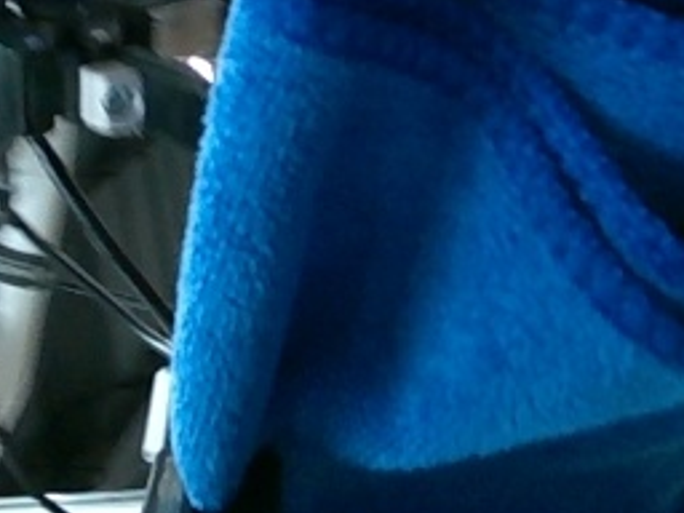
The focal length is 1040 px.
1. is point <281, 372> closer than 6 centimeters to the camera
No
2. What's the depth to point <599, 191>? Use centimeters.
12.5 centimeters
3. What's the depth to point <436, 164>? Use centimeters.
12.7 centimeters
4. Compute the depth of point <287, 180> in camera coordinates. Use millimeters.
120 millimeters
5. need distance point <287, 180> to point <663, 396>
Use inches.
2.3 inches
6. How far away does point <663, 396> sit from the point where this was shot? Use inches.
5.5 inches
